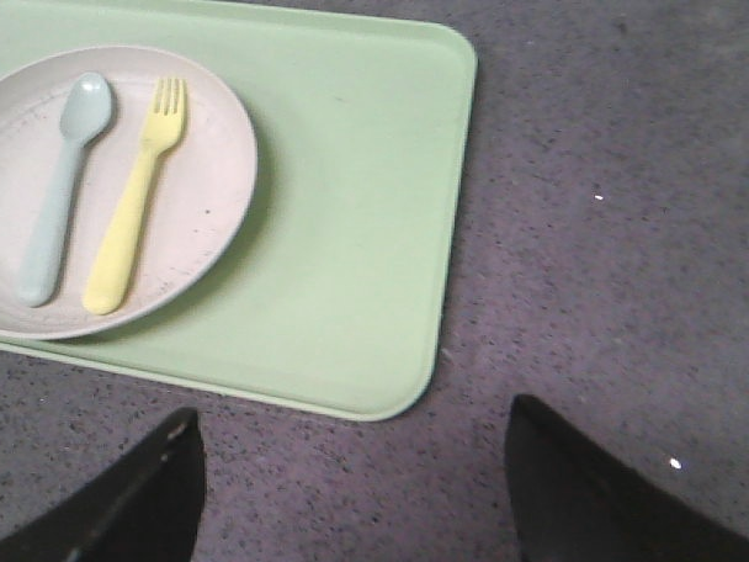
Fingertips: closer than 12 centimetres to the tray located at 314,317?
Nope
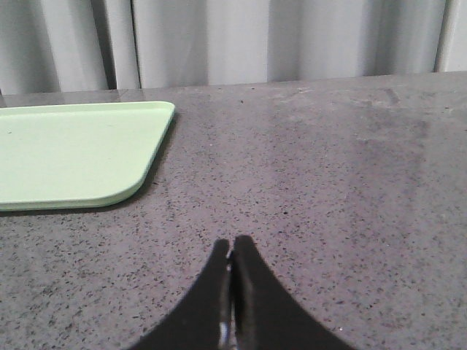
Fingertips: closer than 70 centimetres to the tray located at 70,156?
Yep
